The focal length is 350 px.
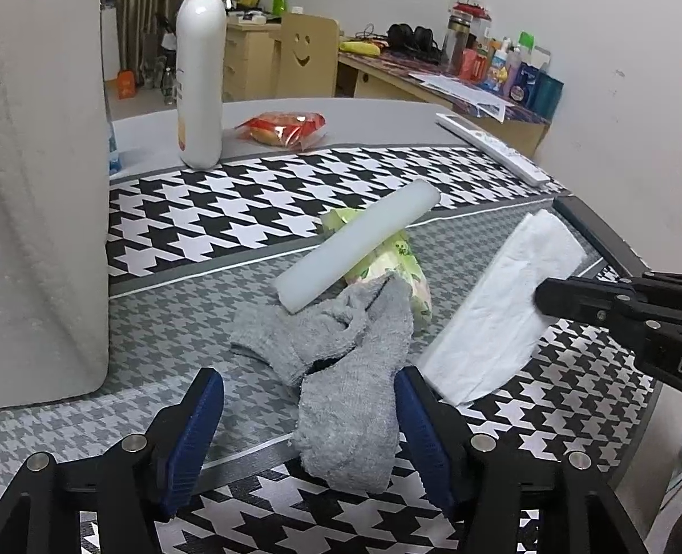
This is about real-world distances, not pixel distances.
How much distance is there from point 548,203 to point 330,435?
1.288 ft

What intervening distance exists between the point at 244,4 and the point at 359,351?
9.736ft

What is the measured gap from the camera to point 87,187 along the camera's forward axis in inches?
5.24

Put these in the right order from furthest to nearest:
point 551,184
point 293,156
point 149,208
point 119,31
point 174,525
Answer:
point 119,31
point 551,184
point 293,156
point 149,208
point 174,525

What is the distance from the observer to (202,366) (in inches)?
5.81

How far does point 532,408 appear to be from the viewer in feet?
0.540

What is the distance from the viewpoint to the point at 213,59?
0.670 feet

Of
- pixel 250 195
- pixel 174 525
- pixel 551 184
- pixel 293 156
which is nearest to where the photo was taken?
pixel 174 525

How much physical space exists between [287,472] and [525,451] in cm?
11.9

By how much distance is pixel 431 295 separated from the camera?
21.1 cm

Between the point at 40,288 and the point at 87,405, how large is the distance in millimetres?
72

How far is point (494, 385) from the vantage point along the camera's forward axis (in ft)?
0.523

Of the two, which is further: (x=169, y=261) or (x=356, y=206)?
(x=356, y=206)

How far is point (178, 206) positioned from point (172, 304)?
0.091 m

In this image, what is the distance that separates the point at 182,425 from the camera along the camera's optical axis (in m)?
0.080

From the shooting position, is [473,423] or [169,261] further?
[169,261]

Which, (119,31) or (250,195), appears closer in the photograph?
(250,195)

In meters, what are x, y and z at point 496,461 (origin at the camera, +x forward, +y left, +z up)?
(0.069, -0.038, -0.043)

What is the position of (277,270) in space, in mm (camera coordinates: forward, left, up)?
(201, 37, 4)

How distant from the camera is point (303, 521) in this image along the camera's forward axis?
109mm

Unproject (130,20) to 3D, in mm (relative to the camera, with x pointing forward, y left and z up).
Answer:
(2139, 1842, 2384)

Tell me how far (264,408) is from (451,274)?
15.0 cm

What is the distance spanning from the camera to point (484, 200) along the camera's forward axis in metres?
0.325
